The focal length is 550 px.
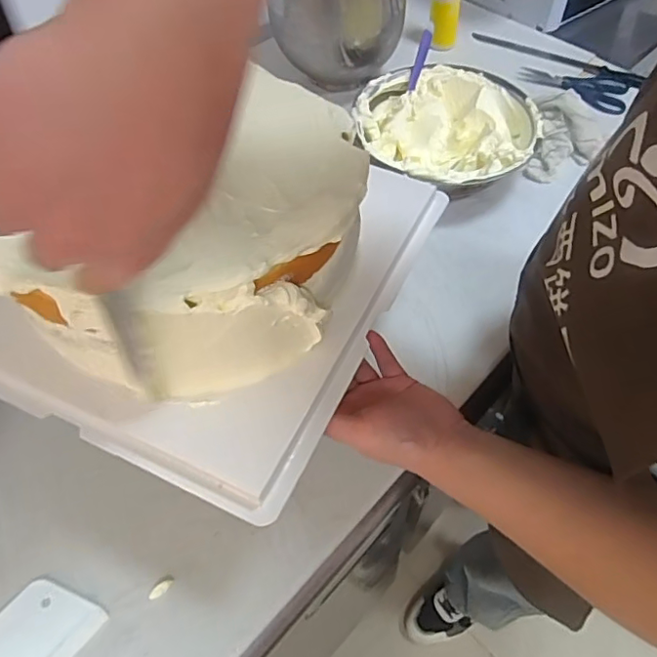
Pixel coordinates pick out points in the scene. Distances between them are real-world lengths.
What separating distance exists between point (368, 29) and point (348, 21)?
0.144 ft

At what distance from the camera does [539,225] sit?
0.74 m

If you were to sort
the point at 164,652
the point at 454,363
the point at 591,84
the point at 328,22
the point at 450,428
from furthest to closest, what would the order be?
the point at 591,84 → the point at 328,22 → the point at 454,363 → the point at 164,652 → the point at 450,428

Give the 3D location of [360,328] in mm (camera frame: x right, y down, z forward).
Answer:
(31, -2, 483)

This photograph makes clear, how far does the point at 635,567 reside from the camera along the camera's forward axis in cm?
32.2

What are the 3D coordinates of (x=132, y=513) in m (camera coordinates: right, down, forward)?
(-0.181, 0.172, 0.555)

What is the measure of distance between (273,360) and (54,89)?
0.918 ft

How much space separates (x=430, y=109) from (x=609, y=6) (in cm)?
66.1

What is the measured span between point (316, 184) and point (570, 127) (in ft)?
1.85

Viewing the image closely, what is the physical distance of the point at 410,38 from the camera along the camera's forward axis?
0.98 meters

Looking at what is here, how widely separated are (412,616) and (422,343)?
806 mm

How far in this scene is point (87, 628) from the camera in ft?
1.65

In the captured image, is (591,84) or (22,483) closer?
(22,483)

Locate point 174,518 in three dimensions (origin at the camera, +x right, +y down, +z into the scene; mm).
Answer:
(-142, 177, 552)

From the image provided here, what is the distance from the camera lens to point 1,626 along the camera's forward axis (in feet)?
1.68

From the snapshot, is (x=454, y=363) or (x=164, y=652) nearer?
(x=164, y=652)

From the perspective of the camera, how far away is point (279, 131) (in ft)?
1.47

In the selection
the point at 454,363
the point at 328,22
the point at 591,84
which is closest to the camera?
the point at 454,363

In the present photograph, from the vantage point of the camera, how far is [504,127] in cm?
79.2

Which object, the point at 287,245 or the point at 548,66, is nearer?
the point at 287,245

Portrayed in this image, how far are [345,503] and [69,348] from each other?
0.29 metres

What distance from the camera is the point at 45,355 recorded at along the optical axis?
457 millimetres

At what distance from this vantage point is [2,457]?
1.892ft
